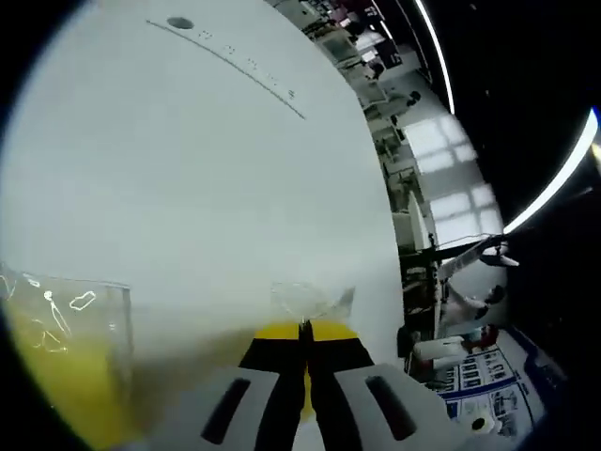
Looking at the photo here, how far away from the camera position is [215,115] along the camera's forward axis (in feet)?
0.496

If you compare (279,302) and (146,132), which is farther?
(279,302)

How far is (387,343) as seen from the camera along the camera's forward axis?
14.20 inches

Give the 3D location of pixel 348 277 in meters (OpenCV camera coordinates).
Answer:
(0.064, 0.075, 0.278)

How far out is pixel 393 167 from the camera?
4294mm

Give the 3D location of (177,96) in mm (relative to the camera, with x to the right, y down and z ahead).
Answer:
(-110, -113, 119)

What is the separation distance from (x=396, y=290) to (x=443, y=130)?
17.535ft

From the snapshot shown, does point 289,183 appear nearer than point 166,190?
No

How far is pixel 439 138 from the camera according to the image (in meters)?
3.803

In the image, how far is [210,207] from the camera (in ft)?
0.445

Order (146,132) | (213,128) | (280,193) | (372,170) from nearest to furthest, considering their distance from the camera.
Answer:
(146,132)
(213,128)
(280,193)
(372,170)

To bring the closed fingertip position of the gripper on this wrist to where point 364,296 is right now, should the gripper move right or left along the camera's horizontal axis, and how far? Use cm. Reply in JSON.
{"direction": "right", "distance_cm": 10.3}

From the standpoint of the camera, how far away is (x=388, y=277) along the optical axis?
43.6cm

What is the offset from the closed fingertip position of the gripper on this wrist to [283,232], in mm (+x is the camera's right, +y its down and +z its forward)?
(-18, -44, 68)

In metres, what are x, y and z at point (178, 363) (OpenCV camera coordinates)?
(-0.079, 0.086, 0.084)

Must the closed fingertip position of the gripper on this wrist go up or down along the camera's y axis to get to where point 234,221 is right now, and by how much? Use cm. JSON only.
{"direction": "up", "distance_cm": 5.4}

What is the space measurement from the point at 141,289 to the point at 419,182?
5.014 m

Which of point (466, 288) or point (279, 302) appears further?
point (466, 288)

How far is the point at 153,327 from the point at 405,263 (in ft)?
2.830

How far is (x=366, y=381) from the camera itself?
4.9 centimetres

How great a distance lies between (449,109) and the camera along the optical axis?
3.585m

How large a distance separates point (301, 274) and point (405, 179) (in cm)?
479.5

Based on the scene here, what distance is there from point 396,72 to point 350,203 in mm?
6734

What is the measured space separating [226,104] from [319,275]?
0.700 ft

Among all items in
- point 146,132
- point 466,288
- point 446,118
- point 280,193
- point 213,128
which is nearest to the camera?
point 146,132

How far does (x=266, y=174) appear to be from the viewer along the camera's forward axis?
7.51 inches

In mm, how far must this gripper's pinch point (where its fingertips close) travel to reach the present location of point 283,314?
52
